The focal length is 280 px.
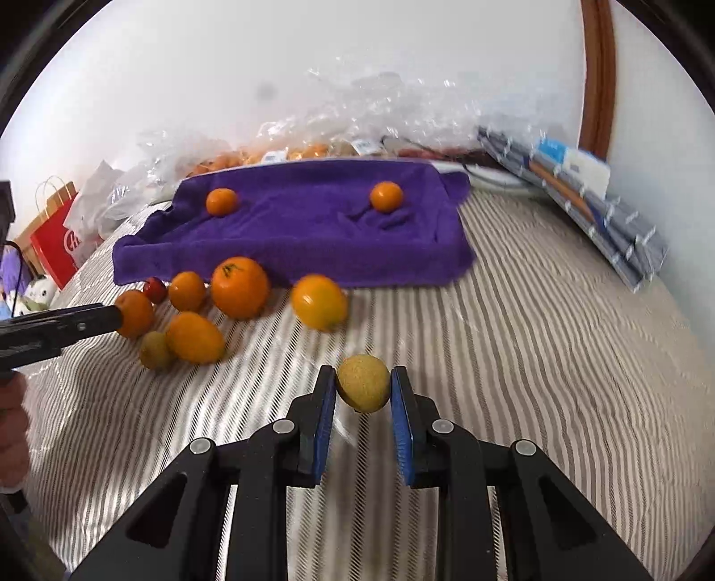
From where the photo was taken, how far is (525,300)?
18.6cm

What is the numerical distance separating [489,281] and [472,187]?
204 mm

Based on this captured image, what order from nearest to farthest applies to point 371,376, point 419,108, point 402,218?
point 371,376, point 402,218, point 419,108

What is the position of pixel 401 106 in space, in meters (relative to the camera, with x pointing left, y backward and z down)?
(-0.067, -0.378, -0.336)

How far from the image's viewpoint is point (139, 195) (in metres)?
0.31

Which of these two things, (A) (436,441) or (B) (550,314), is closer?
(A) (436,441)

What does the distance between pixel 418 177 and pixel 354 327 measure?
0.21 metres

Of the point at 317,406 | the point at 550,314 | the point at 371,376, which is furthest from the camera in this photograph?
the point at 550,314

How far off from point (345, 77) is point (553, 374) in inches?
21.20

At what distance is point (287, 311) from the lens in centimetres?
18.7

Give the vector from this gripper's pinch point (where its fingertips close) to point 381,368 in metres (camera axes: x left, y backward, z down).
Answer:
(-0.007, 0.016, -0.010)

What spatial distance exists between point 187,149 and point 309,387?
1.502 feet

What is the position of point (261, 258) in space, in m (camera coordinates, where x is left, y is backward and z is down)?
(0.074, -0.191, -0.033)

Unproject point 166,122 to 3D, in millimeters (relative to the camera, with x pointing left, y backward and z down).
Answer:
(452, -409, -419)

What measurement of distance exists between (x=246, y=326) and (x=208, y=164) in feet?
1.36

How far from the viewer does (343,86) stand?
385mm

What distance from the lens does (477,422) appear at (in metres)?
0.12

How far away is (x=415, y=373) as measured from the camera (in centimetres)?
14.9

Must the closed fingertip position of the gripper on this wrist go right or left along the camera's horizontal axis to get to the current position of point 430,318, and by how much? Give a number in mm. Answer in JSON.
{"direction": "right", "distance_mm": 43}

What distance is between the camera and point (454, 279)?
19.7cm

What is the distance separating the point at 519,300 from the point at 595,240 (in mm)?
163

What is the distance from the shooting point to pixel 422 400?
91 mm

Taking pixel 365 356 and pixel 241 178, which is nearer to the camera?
pixel 365 356

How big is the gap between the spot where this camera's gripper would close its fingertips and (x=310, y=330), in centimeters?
5.9

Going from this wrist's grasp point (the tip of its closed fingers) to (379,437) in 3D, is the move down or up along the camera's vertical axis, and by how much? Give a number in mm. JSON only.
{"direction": "down", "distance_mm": 28}

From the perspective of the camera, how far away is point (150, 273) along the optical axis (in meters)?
0.22

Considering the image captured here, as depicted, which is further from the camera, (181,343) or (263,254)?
(263,254)
